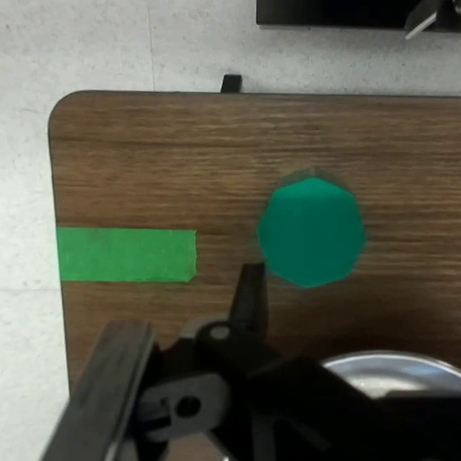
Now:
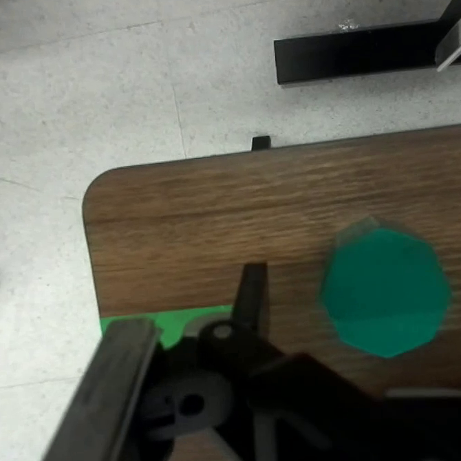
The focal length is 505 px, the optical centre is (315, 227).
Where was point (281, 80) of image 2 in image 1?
[259, 20]
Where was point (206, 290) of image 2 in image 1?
[158, 213]
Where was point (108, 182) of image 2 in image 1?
[75, 103]
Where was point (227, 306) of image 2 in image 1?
[175, 230]
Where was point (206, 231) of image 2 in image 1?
[163, 161]
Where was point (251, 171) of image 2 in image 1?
[210, 111]
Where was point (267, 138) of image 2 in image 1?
[238, 78]
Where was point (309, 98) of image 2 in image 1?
[286, 42]
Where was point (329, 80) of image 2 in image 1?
[308, 28]
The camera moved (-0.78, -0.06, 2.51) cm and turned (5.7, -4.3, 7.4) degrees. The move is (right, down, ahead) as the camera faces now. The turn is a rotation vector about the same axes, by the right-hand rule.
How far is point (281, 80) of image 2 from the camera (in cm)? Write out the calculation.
In image 1: (259, 20)
Lens distortion: small
With the camera's turn undone = (259, 20) rotated by (-5.7, 4.3, -7.4) degrees = (276, 84)
Shift in x = 276 − 281 = -5 px, too small to triangulate
Depth by eye ≈ 80.0 cm
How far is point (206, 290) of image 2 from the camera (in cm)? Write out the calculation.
In image 1: (158, 213)
Lens distortion: small
With the camera's turn undone = (158, 213) rotated by (-5.7, 4.3, -7.4) degrees = (201, 281)
Shift in y = 281 − 290 = -9 px, too small to triangulate
Depth by eye ≈ 20.0 cm
